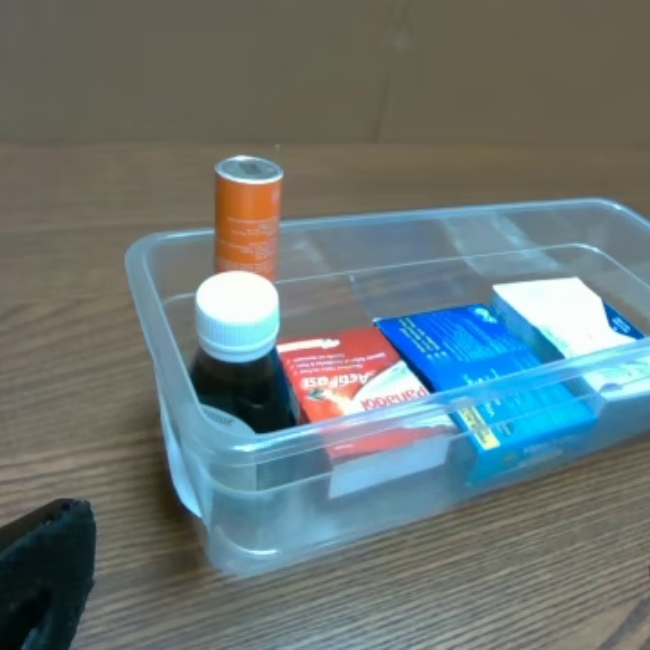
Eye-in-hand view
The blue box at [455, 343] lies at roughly 35 cm from the camera.
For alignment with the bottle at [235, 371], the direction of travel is left.
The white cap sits 14 cm from the gripper's fingertips.
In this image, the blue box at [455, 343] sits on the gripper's right.
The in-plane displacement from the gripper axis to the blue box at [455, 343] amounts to 5 cm right and 9 cm down.
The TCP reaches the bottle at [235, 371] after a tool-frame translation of 5 cm left, 4 cm down and 12 cm forward.
